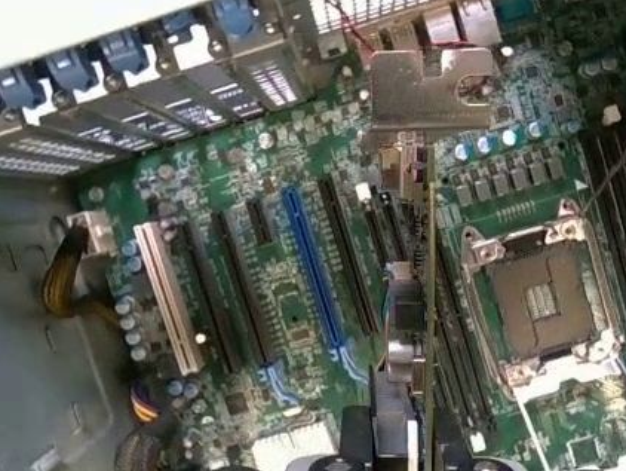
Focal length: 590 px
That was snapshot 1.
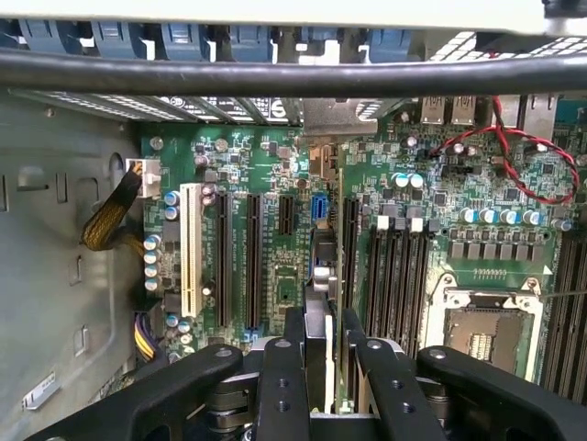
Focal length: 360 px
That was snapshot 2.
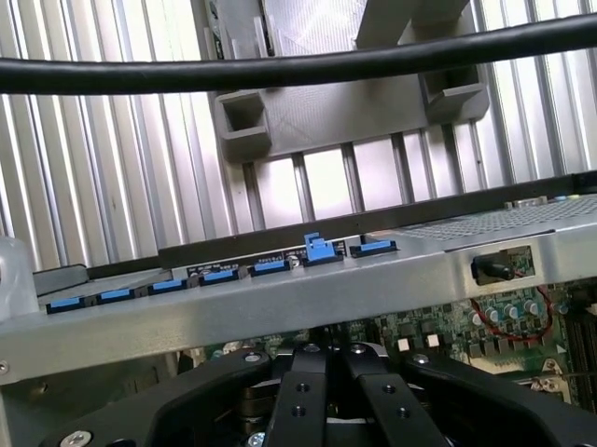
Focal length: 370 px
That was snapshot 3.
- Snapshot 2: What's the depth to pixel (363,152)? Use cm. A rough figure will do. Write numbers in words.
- twenty-three centimetres
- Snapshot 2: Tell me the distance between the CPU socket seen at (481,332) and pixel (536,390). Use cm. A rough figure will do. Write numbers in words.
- seventeen centimetres
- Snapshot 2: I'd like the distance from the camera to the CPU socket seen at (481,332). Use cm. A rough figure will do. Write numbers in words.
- twenty-four centimetres
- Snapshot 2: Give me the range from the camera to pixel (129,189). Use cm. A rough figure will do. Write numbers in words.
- eighteen centimetres
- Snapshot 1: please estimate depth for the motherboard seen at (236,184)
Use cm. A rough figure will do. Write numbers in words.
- thirty-three centimetres
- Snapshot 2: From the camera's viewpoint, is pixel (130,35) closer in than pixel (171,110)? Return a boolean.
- true
